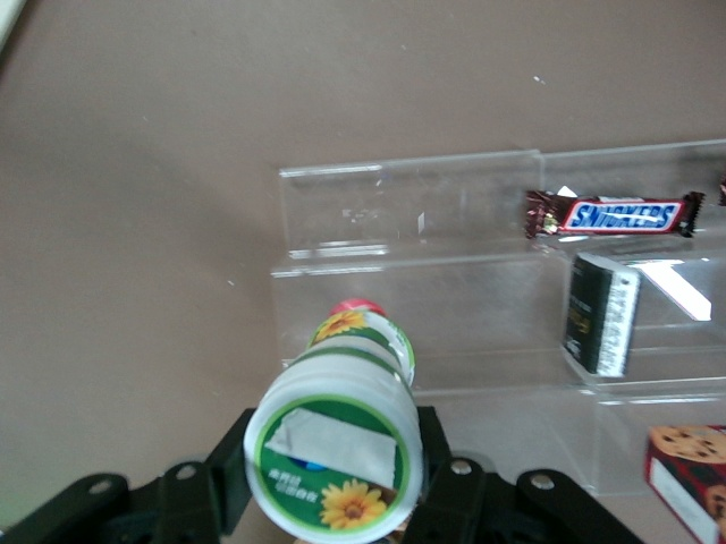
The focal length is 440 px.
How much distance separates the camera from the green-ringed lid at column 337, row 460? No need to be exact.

12 cm

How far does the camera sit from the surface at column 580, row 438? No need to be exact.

30 cm

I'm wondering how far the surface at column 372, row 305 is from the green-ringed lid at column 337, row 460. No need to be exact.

23 cm

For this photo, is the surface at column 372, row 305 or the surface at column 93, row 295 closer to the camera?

The surface at column 372, row 305

